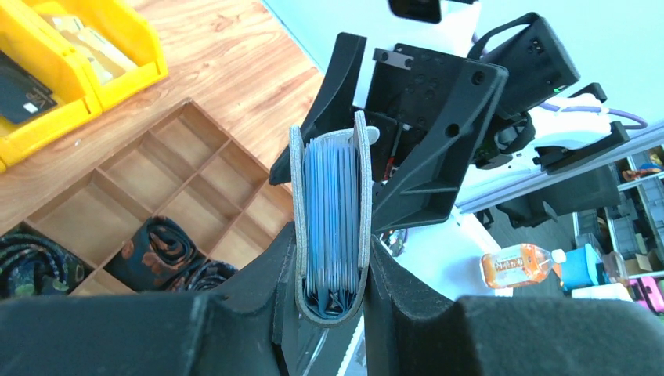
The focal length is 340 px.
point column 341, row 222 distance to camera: 11.8 centimetres.
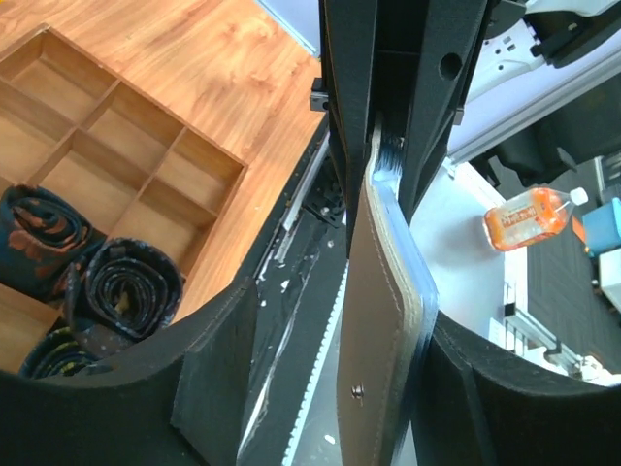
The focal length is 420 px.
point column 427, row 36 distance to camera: 15.1 centimetres.
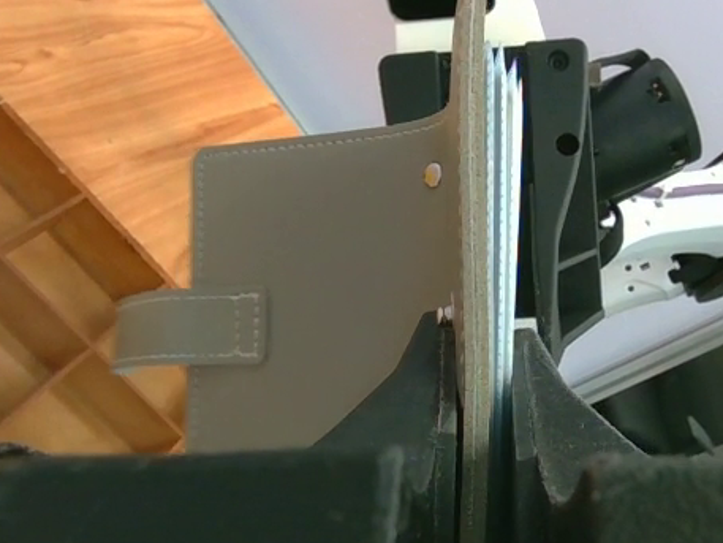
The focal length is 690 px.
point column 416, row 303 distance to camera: 15.8 centimetres.
